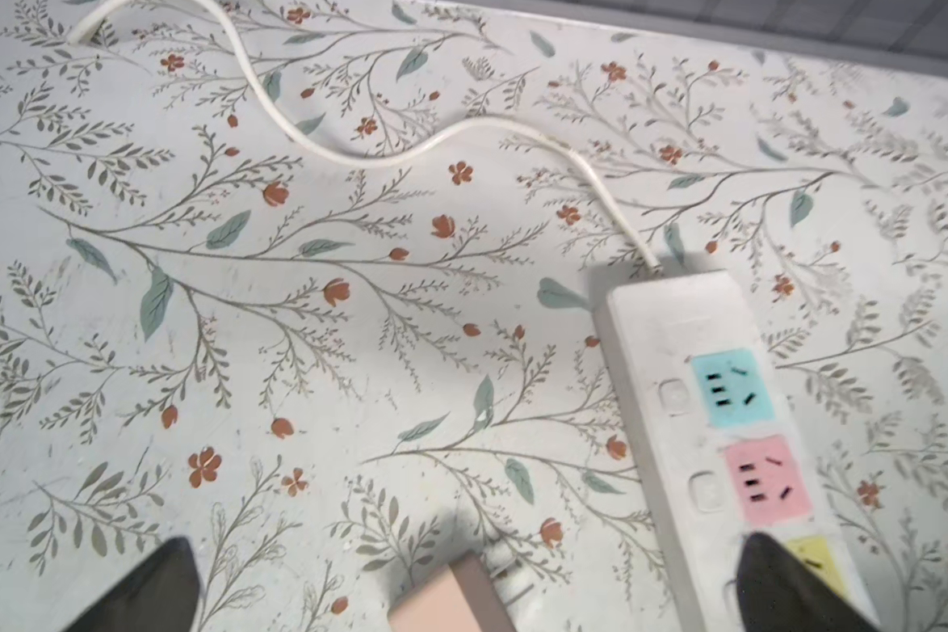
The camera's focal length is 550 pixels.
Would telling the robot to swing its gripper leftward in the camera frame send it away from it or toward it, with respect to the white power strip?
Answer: Away from it.
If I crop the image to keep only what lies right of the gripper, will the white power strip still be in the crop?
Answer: Yes.
